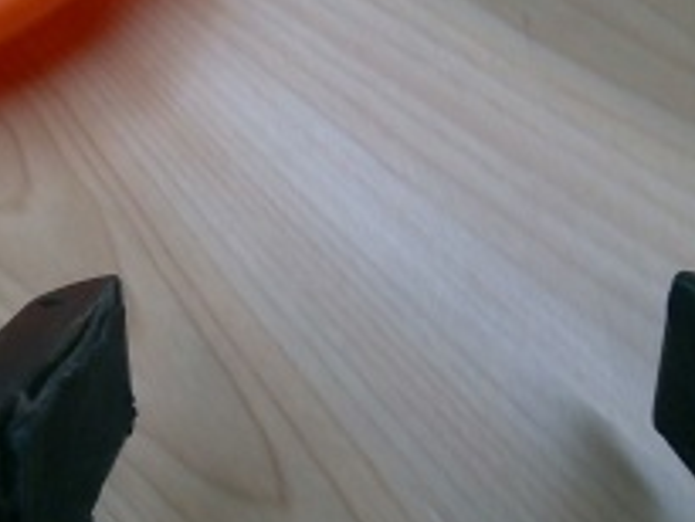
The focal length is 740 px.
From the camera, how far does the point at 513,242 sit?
0.133 metres

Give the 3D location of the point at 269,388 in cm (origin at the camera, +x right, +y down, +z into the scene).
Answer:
(-1.3, 2.1, 12.3)

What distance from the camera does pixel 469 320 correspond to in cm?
12.7

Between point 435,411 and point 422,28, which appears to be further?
point 422,28

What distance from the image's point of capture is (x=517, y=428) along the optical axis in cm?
11.8

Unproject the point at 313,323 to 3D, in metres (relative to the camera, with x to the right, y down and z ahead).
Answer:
(-0.006, 0.011, 0.128)

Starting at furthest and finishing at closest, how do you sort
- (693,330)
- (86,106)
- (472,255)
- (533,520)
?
(86,106) > (472,255) > (533,520) > (693,330)

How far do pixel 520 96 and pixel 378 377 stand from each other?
0.214ft

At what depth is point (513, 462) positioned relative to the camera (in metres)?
0.115

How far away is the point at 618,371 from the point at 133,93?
10.9 centimetres

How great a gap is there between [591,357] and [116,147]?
0.098 metres

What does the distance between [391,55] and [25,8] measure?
2.83 inches

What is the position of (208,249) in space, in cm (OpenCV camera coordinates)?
(-2.6, -0.2, 13.6)

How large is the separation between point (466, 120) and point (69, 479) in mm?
102

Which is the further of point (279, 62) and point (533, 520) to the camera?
point (279, 62)

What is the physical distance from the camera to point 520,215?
0.135 m

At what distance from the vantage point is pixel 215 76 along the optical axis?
0.509ft

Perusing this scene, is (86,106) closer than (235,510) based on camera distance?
No

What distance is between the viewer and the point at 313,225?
13.7 centimetres

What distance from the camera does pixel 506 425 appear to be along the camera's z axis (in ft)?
0.388

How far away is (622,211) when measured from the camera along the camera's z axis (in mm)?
135

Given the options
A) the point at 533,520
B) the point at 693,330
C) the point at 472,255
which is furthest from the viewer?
the point at 472,255

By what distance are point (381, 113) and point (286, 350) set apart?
0.053 m
